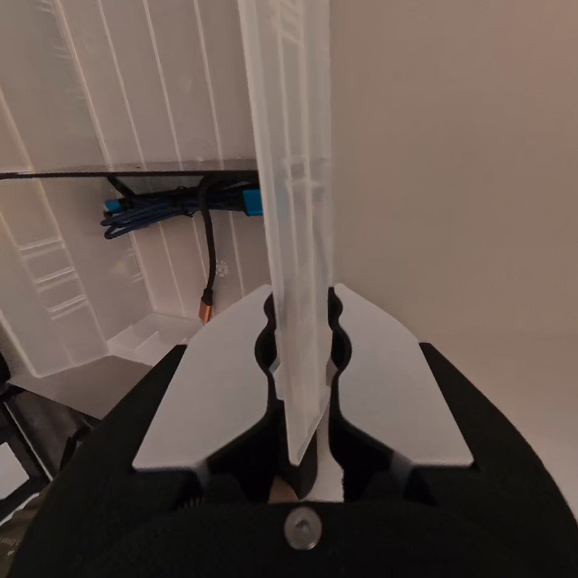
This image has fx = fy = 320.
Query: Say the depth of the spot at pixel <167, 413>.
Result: 74 mm
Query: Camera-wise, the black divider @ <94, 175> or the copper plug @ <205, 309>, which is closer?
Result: the black divider
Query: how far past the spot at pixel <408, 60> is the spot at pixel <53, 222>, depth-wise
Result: 84 mm
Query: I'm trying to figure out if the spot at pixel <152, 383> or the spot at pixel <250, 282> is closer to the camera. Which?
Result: the spot at pixel <152, 383>
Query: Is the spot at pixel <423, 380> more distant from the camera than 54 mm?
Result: yes
